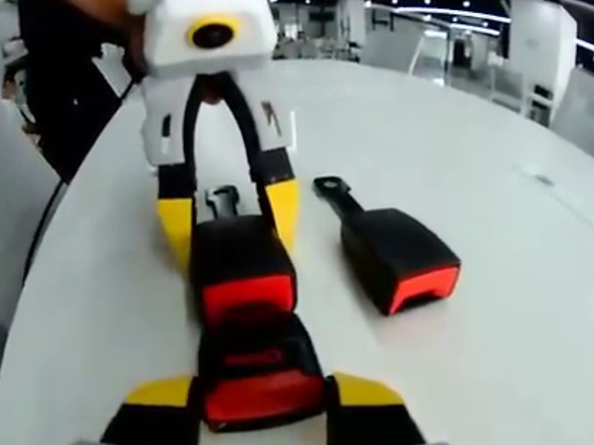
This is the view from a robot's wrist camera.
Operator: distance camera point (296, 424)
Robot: Depth: 0.107 meters.
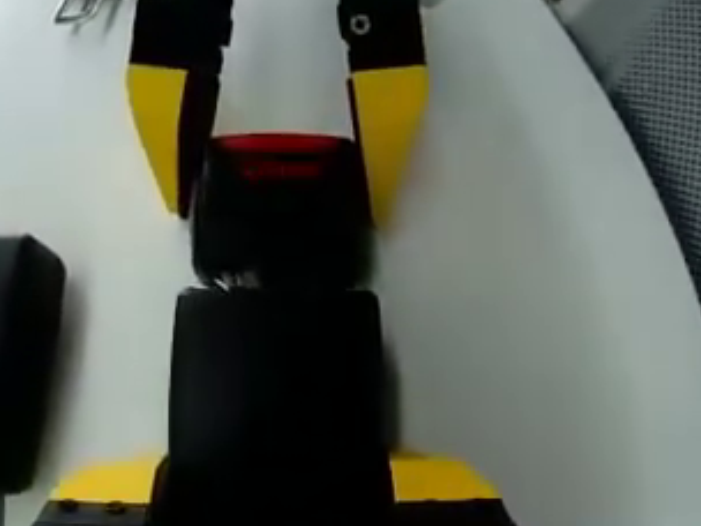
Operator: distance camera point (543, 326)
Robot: Depth: 0.149 meters.
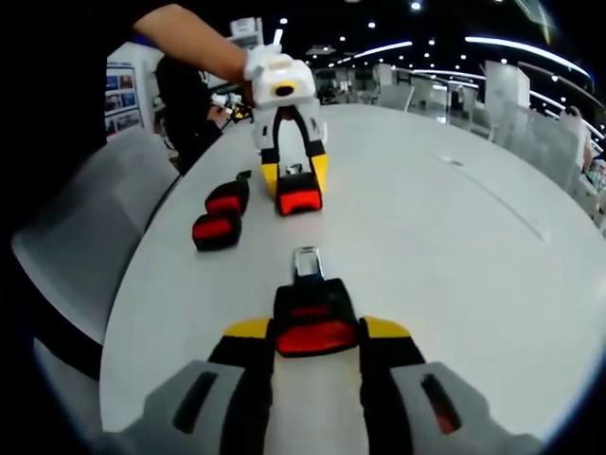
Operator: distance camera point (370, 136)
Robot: Depth: 0.485 meters.
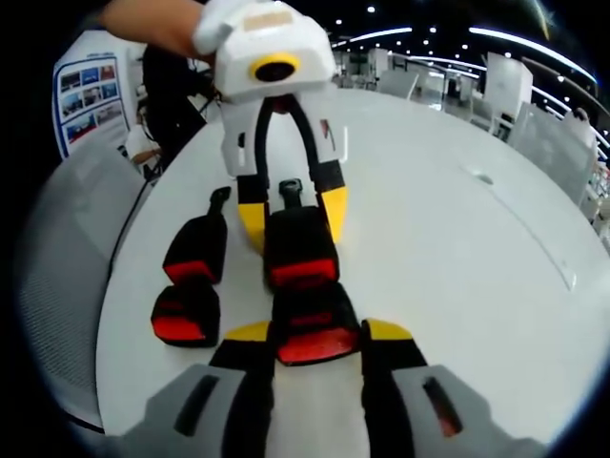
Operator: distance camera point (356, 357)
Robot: Depth: 0.110 meters.
